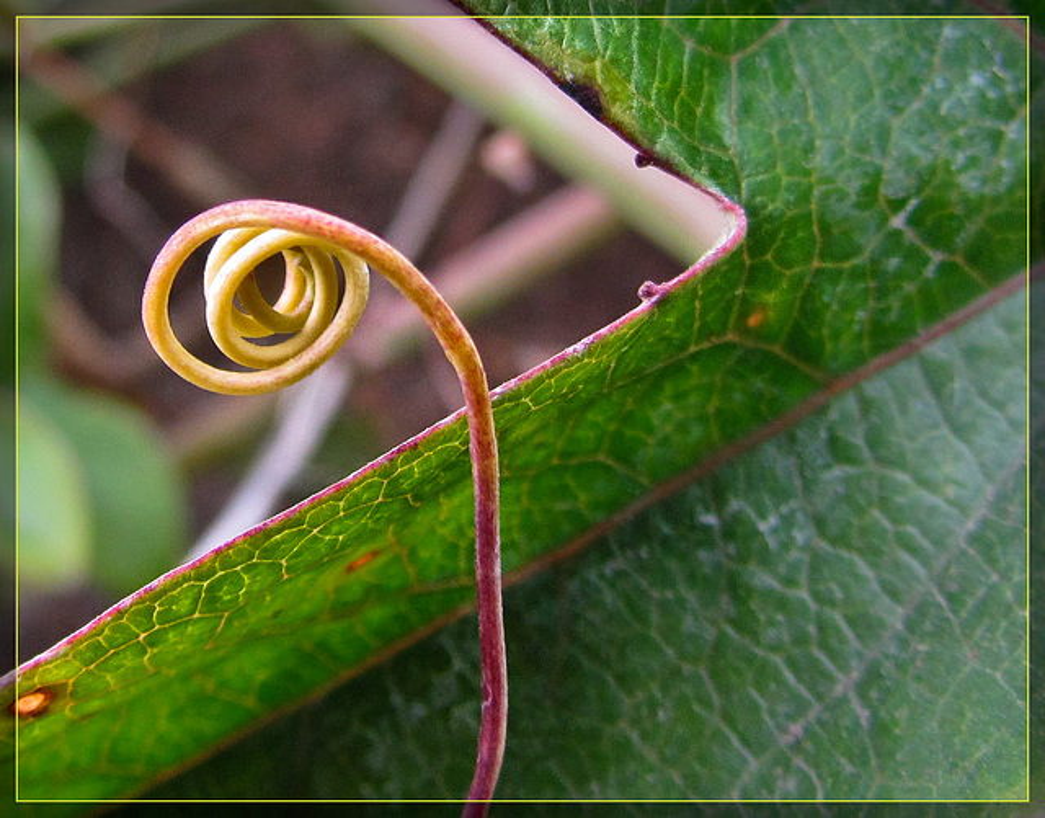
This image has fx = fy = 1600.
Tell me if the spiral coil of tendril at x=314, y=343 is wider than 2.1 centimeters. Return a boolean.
false
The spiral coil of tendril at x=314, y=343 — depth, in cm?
6.5 centimeters
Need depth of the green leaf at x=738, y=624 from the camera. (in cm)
7.4 centimeters
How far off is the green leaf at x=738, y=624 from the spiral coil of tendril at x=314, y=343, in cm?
2.4 centimeters
